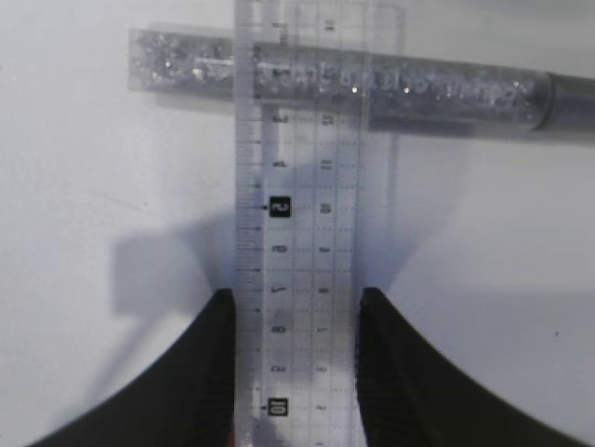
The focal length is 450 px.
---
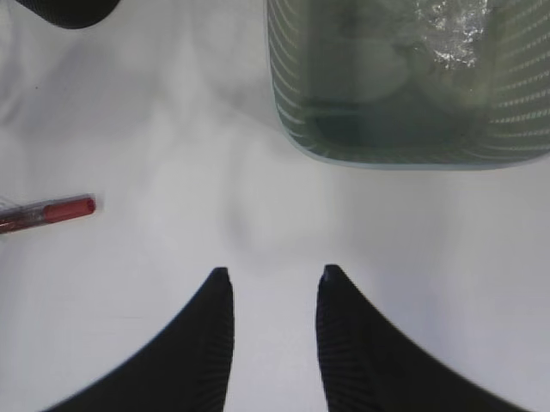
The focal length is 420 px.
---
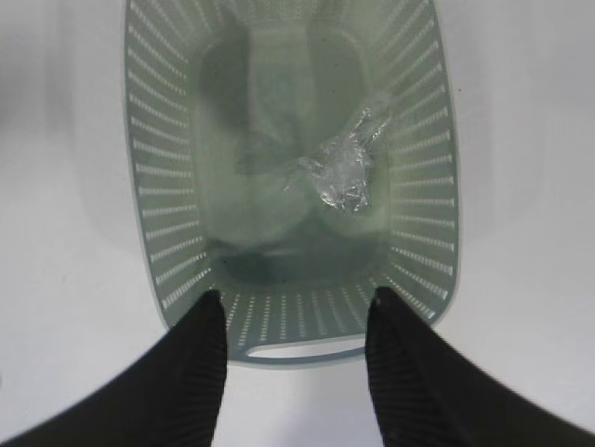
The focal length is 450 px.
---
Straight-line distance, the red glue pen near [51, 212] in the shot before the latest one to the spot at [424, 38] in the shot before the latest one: 28.7 centimeters.
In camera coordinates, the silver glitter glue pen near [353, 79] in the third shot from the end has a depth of 10.3 centimeters.
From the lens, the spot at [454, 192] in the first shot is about 12.0 centimeters away.
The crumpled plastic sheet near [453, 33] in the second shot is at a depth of 28.0 centimeters.
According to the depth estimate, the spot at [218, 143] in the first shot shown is 11.7 centimeters from the camera.
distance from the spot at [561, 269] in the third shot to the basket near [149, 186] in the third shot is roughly 27.7 centimeters
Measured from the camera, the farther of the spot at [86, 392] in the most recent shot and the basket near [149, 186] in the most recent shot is the spot at [86, 392] in the most recent shot.
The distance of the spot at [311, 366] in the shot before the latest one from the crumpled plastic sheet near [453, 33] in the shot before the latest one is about 24.4 centimeters.
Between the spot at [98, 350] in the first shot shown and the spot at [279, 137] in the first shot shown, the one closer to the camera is the spot at [279, 137] in the first shot shown.
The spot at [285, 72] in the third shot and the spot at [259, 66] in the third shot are 1.8 centimeters apart.
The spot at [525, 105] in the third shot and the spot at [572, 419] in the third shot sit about 22.0 centimeters from each other.
